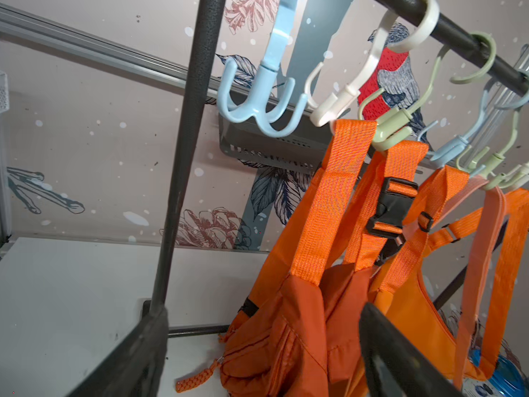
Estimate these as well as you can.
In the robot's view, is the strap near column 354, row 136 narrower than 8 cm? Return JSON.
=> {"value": true}
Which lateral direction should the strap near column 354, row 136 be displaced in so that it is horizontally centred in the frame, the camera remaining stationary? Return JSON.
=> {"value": "left"}
